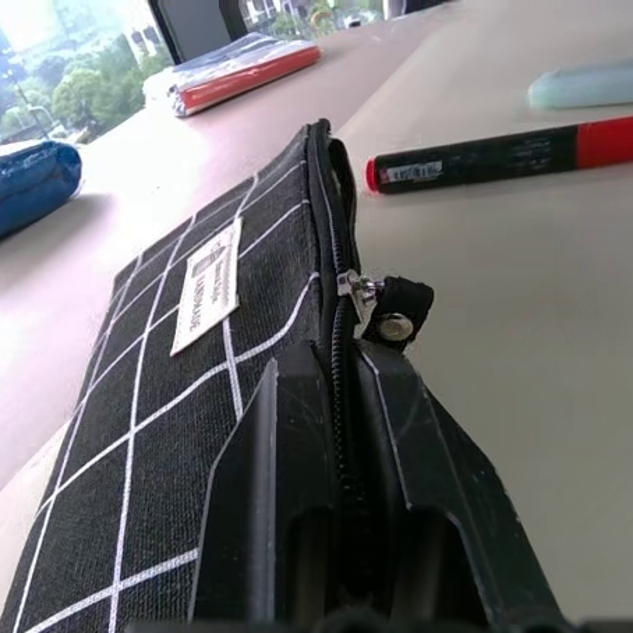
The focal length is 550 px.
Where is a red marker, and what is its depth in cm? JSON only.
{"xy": [632, 138], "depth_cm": 20.3}
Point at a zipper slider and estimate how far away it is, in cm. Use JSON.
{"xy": [353, 286], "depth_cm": 11.7}
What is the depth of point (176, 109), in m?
0.57
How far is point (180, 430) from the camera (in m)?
0.13
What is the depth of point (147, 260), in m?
0.24
